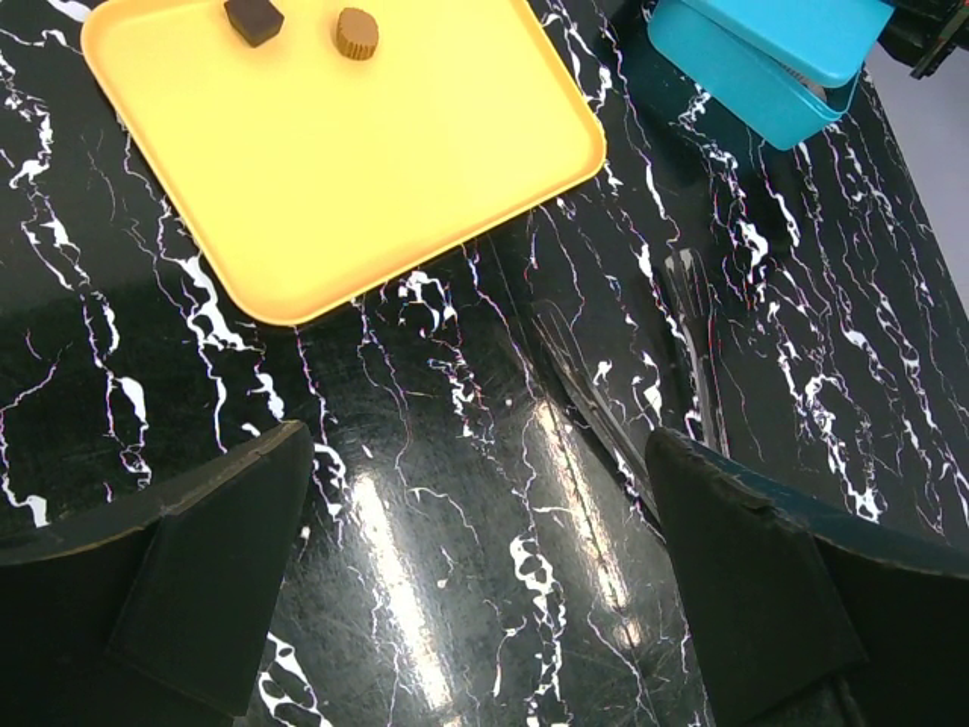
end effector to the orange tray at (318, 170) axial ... 26.5cm
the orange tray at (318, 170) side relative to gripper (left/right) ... Left
